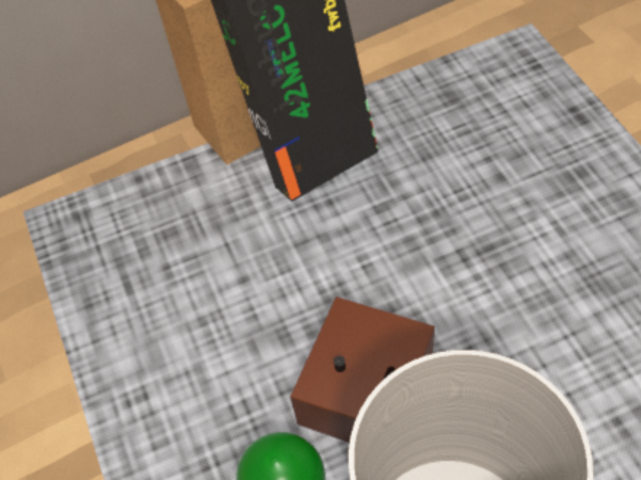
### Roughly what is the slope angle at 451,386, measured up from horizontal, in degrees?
90

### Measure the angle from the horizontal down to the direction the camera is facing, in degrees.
54

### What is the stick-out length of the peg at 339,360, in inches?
0.3

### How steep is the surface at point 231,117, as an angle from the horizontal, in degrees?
90

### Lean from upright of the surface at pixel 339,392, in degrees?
90

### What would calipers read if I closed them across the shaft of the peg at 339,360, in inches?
0.2

